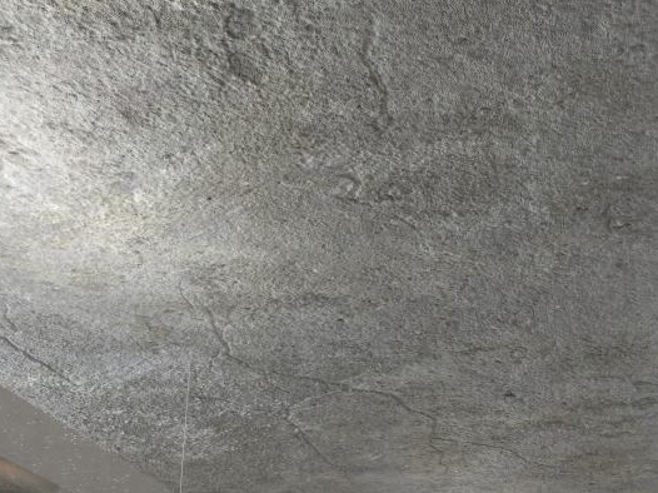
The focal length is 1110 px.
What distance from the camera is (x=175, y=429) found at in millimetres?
3633

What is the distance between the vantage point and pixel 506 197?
82.8 inches

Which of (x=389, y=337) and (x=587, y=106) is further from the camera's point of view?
(x=389, y=337)

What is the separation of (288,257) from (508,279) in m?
0.50

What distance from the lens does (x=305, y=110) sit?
1.84m

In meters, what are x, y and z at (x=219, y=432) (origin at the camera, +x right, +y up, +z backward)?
(-0.36, -0.61, -3.66)

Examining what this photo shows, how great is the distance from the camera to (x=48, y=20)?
162 centimetres

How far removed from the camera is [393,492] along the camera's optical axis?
4.44 m

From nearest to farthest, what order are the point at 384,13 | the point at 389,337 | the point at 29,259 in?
1. the point at 384,13
2. the point at 29,259
3. the point at 389,337

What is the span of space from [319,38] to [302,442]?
91.4 inches

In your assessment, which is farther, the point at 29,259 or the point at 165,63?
the point at 29,259

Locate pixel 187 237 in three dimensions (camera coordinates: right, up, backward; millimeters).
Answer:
(-293, 19, -2295)

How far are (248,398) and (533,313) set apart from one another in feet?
3.38

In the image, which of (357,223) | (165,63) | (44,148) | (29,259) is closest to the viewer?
(165,63)

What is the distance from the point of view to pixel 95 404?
340cm

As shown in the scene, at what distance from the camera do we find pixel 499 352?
2902mm

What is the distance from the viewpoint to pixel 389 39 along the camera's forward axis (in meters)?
1.65

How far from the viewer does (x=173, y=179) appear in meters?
2.07

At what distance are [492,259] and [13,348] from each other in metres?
1.33

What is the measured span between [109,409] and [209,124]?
1.78 meters

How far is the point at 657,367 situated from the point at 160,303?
1.35m

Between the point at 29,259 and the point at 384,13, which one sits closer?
the point at 384,13

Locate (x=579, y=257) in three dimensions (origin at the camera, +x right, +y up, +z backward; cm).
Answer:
(53, -2, -235)
